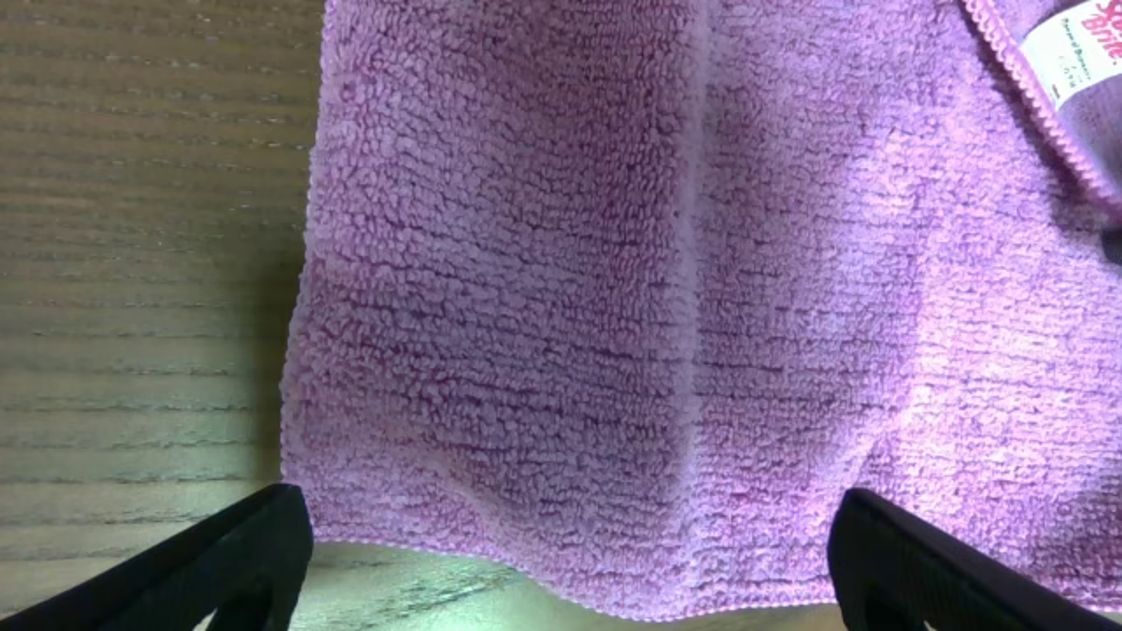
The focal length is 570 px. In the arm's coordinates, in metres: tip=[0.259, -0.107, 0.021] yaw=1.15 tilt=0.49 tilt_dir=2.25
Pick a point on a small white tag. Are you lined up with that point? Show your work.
Small white tag: pixel (1073, 46)
Where the gripper would land: (533, 475)
Offset right in the picture: about 0.144 m
Offset up in the picture: about 0.105 m
Picture right, in the arm's axes = (cos(yaw), sin(yaw)) = (cos(1.15), sin(1.15)) = (0.408, 0.913)
Picture up, in the arm's axes = (-sin(yaw), cos(yaw)) = (-0.913, 0.408)
Move = offset right * picture right + offset up * picture up = 0.144 * (0.408, 0.913) + 0.105 * (-0.913, 0.408) = (-0.037, 0.174) m
New position = tip + move = (0.259, -0.107) + (-0.037, 0.174) = (0.222, 0.067) m
Distance to move = sqrt((-0.037)^2 + 0.174^2) = 0.178 m
Lined up (within 0.02 m)? 0.178 >= 0.02, so no
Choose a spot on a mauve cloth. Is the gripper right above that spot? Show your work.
Mauve cloth: pixel (710, 286)
Where the gripper would land: (533, 475)
Offset right in the picture: about 0.042 m
Offset up in the picture: about 0.041 m
Picture right, in the arm's axes = (cos(yaw), sin(yaw)) = (cos(1.15), sin(1.15)) = (0.408, 0.913)
Picture up, in the arm's axes = (-sin(yaw), cos(yaw)) = (-0.913, 0.408)
Move = offset right * picture right + offset up * picture up = 0.042 * (0.408, 0.913) + 0.041 * (-0.913, 0.408) = (-0.020, 0.055) m
New position = tip + move = (0.259, -0.107) + (-0.020, 0.055) = (0.239, -0.052) m
Distance to move = sqrt((-0.020)^2 + 0.055^2) = 0.059 m
Lined up (within 0.02 m)? 0.059 >= 0.02, so no
